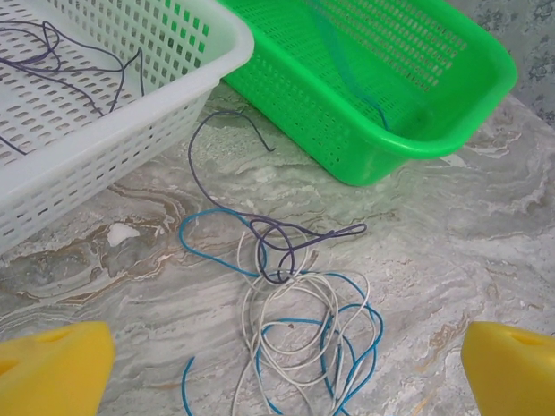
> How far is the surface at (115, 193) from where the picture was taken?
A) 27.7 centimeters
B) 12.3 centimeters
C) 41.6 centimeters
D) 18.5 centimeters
A
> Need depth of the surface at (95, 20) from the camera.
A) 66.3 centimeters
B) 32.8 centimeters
B
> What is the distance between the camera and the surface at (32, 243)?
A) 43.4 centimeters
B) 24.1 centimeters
B
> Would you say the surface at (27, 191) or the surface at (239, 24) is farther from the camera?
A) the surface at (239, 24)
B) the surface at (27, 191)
A
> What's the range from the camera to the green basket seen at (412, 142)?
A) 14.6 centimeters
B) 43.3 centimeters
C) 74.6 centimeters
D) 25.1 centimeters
D
